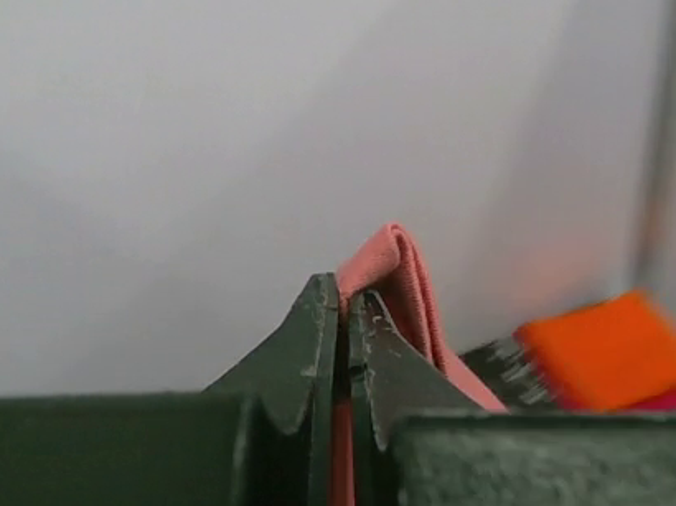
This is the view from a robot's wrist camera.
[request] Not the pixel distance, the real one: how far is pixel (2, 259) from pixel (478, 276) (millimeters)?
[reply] about 654 mm
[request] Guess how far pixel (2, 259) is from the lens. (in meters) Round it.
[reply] about 0.70 m
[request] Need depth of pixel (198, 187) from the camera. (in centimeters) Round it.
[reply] about 74 cm
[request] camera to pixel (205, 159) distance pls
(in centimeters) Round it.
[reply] about 73 cm
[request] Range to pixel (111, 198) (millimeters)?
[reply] about 711 mm
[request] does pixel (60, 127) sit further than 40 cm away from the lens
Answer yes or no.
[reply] yes
